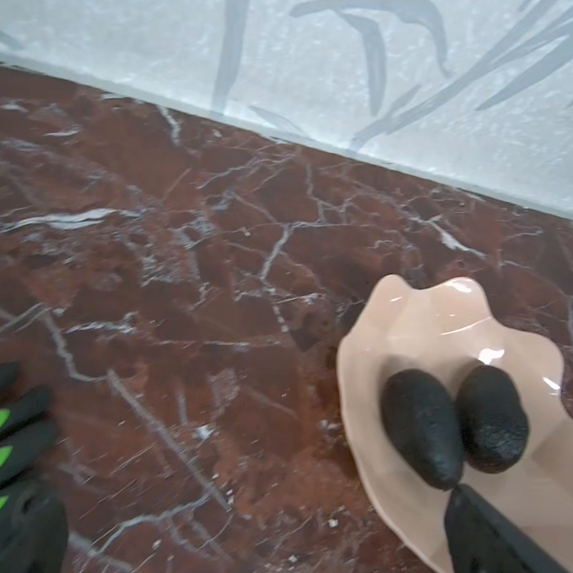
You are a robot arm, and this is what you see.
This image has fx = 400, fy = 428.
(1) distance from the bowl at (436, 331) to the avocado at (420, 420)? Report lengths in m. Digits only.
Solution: 0.113
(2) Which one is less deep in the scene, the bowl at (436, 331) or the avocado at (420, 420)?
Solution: avocado
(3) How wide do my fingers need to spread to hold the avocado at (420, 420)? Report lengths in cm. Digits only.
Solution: 5.7
